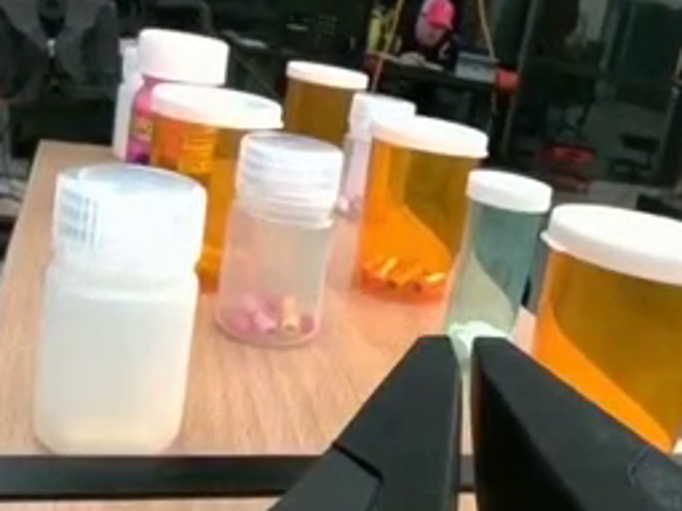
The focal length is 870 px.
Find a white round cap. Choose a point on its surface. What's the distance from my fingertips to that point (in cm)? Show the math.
Where the fingertips would meet: pixel (483, 383), depth: about 10.9 cm
White round cap: pixel (506, 191), depth: about 26.8 cm
Forward = object depth - fingertip depth = 26.8 - 10.9 = 15.9 cm
Right of the fingertips: about 2.3 cm
Down from the fingertips: about -3.2 cm
Straight-line distance = sqrt(forward^2 + right^2 + down^2) = sqrt(15.9^2 + 2.3^2 + (-3.2)^2) = 16.4 cm
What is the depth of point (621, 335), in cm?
20.7
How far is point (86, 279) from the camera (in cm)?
17.7
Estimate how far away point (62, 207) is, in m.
0.18
